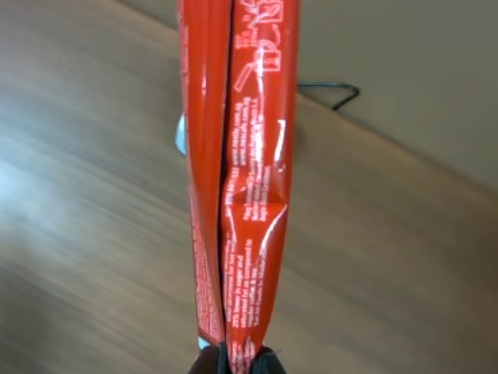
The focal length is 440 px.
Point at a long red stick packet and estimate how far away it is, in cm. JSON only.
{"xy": [238, 0], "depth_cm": 8.2}
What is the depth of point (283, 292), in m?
0.507
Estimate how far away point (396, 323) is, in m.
0.514
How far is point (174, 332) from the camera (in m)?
0.474
